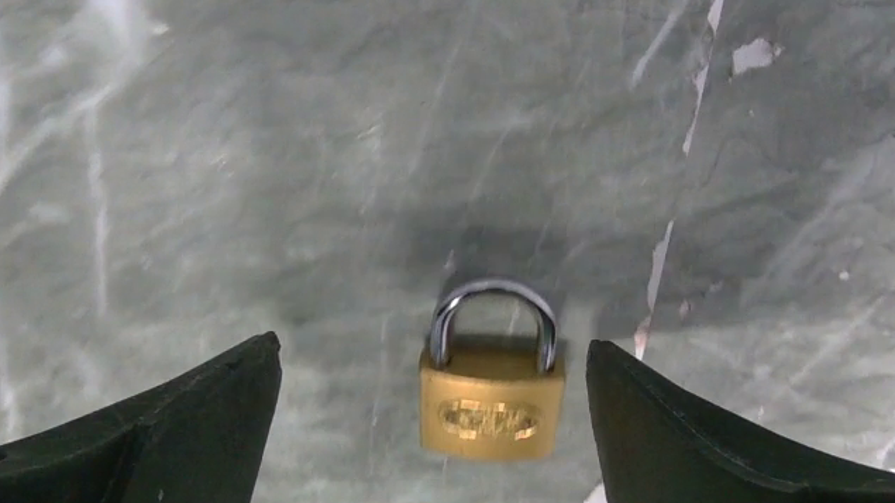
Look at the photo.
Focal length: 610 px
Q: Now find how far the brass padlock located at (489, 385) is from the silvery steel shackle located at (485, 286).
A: Approx. 2.5 centimetres
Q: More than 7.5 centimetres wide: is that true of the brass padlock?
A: No
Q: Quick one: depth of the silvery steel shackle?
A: Approx. 14.8 centimetres
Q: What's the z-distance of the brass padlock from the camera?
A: Approx. 15.2 centimetres
